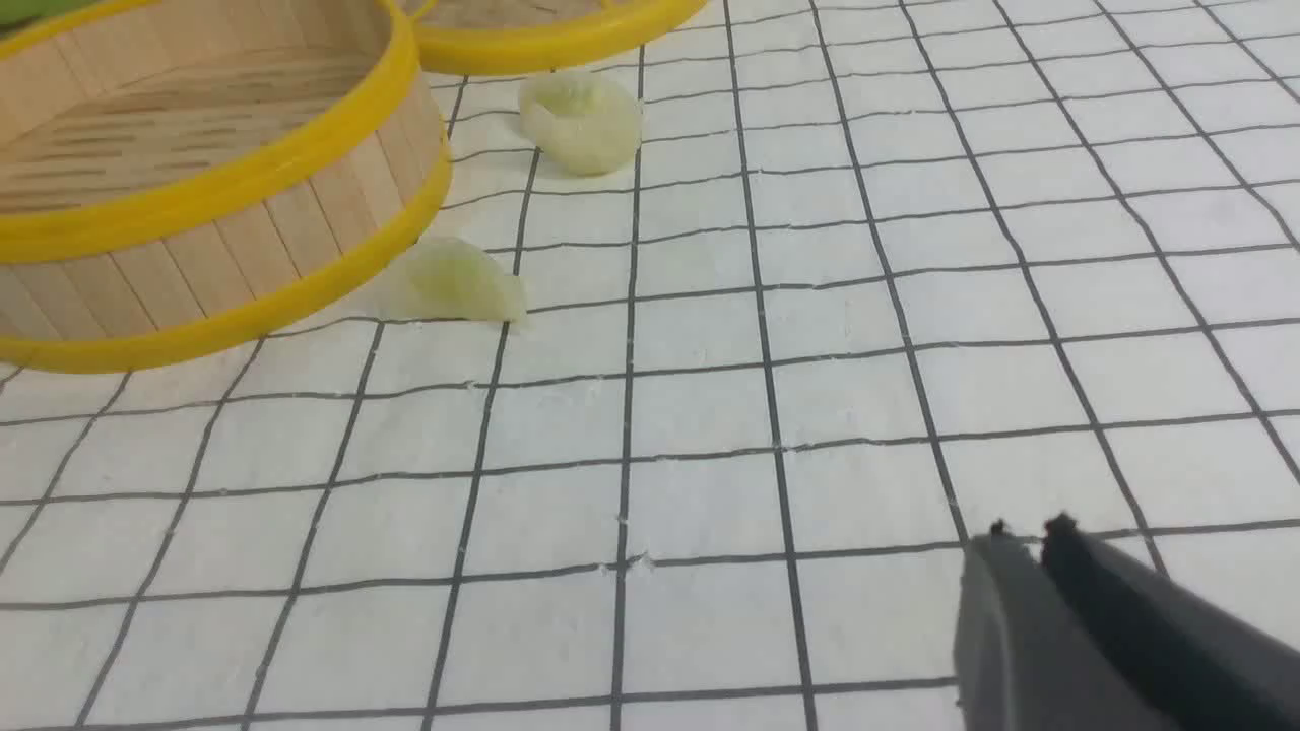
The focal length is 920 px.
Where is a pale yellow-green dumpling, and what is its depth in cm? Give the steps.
Location: (580, 113)
Endpoints: (521, 123), (641, 123)
Apparent span = 641 - 521 = 120 px
Actual span ≈ 5.8 cm
Distance = focal length * actual span / apparent span = 920 * 5.8 / 120 = 44.5 cm
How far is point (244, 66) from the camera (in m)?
0.506
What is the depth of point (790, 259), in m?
0.371
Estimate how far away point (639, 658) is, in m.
0.251
